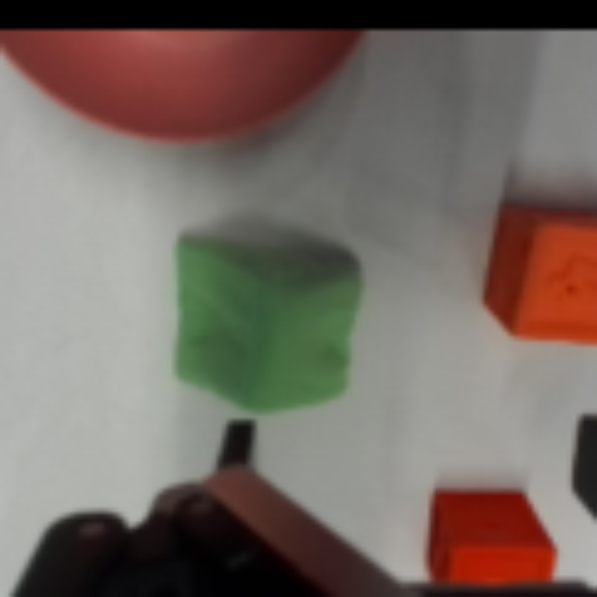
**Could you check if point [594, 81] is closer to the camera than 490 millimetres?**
Yes.

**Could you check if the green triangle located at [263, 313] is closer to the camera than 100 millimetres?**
No.

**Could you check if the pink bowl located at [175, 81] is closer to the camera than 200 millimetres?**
No.

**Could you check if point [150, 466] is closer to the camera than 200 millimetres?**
No.

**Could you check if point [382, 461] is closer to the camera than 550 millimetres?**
Yes.

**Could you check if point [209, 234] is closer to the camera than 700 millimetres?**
Yes.

